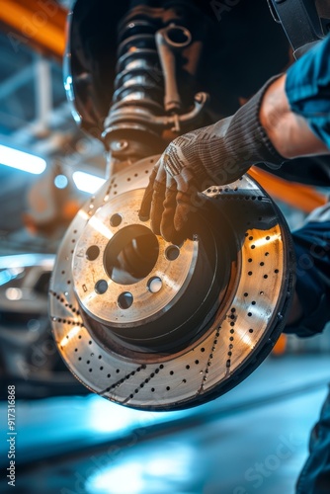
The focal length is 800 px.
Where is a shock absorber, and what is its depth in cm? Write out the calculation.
Location: (146, 86)
Endpoints: (136, 159), (156, 9)
Span in pixels = √((156 − 136)² + (159 − 9)²) = 151 px
Actual span ≈ 23.5 cm
Distance = focal length × actual span / span in pixels = 800 × 23.5 / 151 = 124.5 cm
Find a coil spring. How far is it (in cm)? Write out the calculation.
Location: (138, 66)
Endpoints: (137, 18), (140, 106)
Span in pixels = √((140 − 137)² + (106 − 18)²) = 88 px
Actual span ≈ 13.8 cm
Distance = focal length × actual span / span in pixels = 800 × 13.8 / 88 = 125.5 cm
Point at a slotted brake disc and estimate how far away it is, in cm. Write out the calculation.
Location: (171, 295)
Endpoints: (56, 341), (289, 246)
Span in pixels = √((289 − 56)² + (341 − 246)²) = 252 px
Actual span ≈ 33.8 cm
Distance = focal length × actual span / span in pixels = 800 × 33.8 / 252 = 107.3 cm
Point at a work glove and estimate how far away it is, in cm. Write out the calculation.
Location: (205, 166)
Endpoints: (141, 219), (272, 81)
Span in pixels = √((272 − 141)² + (219 − 81)²) = 190 px
Actual span ≈ 24.6 cm
Distance = focal length × actual span / span in pixels = 800 × 24.6 / 190 = 103.6 cm
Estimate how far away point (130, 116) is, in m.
1.214
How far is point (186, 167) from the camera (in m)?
1.043
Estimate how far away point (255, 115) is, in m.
0.952
